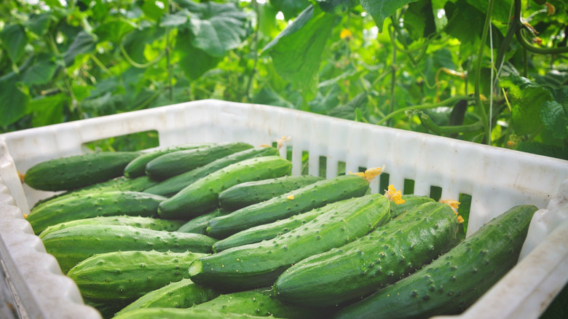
Q: Distance of the cucumber at (290, 246) relative to point (306, 241) (mm)? Digits only.
A: 13
Q: Please give distance of point (551, 111) from point (143, 210). [mm] Digits only.
A: 412
Q: Give me the range from the camera to the cucumber at (290, 246). [mm] Digits only.
A: 463
Q: Please tell me the depth of point (551, 111) as seen from the camera. [mm] Digits only.
A: 537
Q: Please report the distance between the lens and point (306, 241). [mm] Digits only.
A: 466
Q: distance from camera to point (295, 124) (mm)? Digits only.
A: 669
